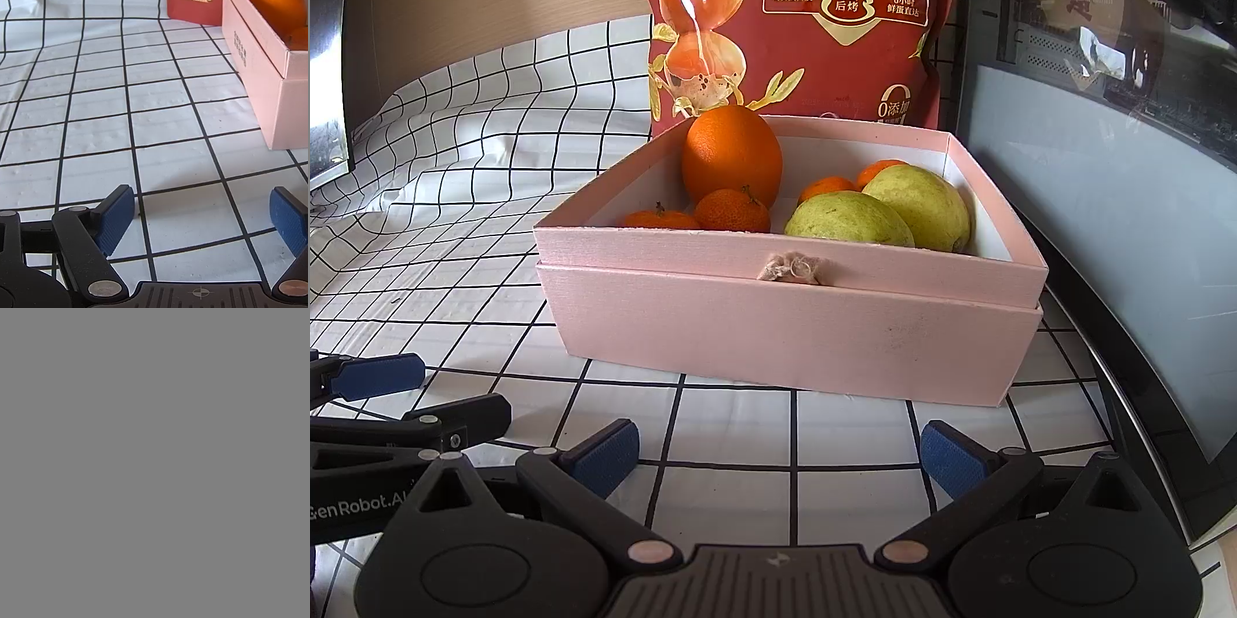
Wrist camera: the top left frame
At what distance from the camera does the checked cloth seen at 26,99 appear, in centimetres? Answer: About 26.5 centimetres from the camera.
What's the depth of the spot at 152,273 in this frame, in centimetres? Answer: It's 14.3 centimetres away.
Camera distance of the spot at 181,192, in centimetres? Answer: 17.8 centimetres from the camera.
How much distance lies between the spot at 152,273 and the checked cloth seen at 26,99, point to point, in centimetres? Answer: It comes to 19.3 centimetres.
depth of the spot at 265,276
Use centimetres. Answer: Estimated at 13.5 centimetres.
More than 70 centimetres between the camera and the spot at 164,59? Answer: Nope
